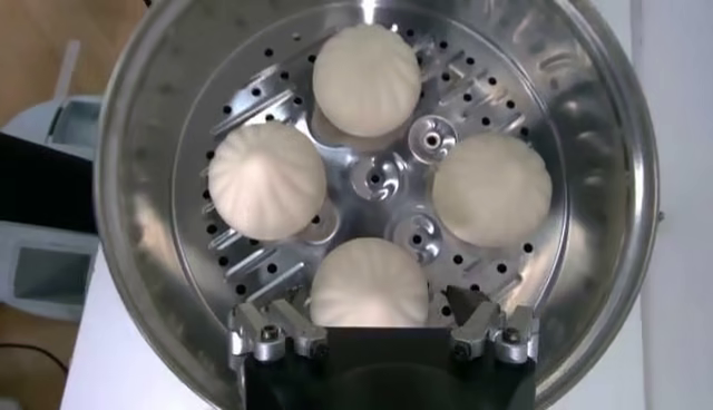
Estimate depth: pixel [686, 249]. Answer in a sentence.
Pixel [686, 249] is at a depth of 16 in.
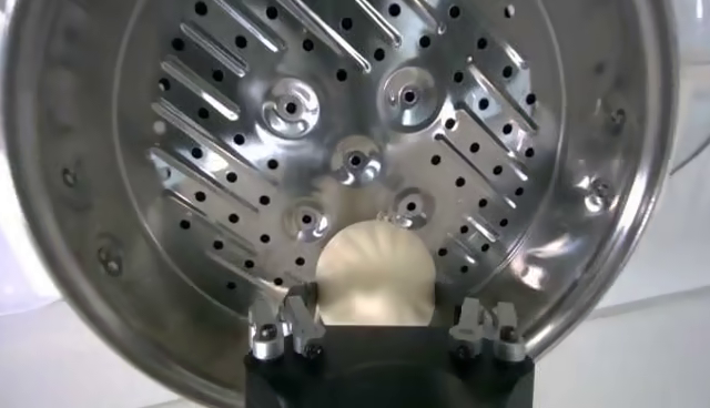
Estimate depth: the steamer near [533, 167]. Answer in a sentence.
The steamer near [533, 167] is at a depth of 10 in.
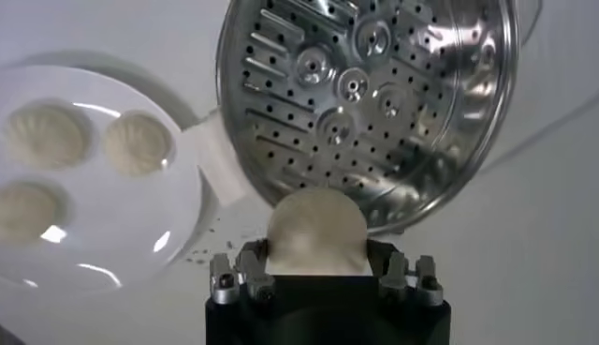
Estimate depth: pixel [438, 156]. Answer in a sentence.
Pixel [438, 156] is at a depth of 15 in.
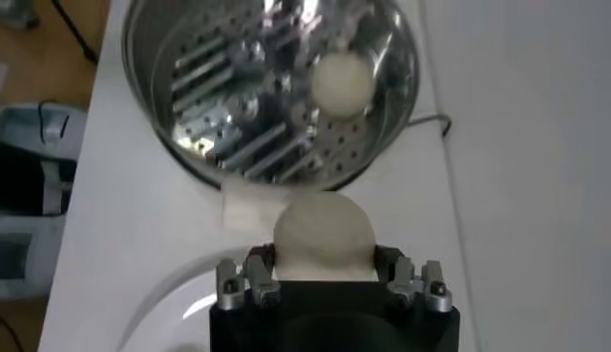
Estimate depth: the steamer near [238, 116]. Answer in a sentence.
The steamer near [238, 116] is at a depth of 14 in.
